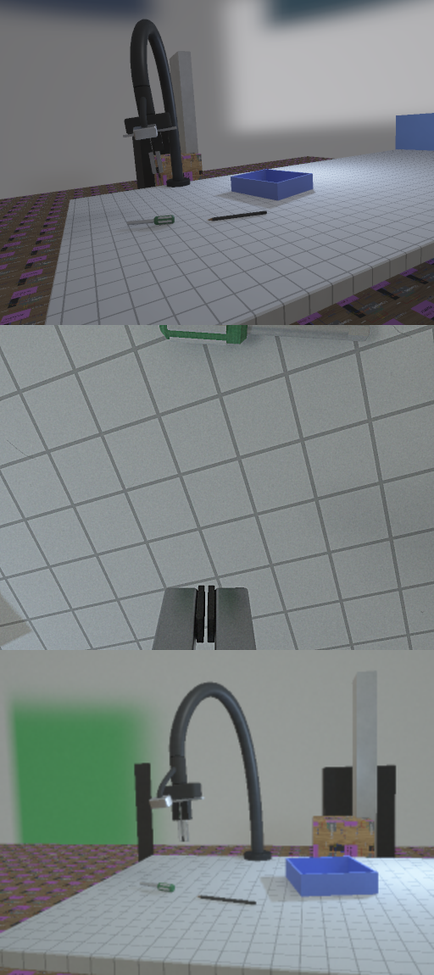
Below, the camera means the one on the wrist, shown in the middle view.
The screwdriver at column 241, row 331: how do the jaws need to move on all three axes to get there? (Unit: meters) 0.015 m to the right / 0.086 m up / 0.087 m forward
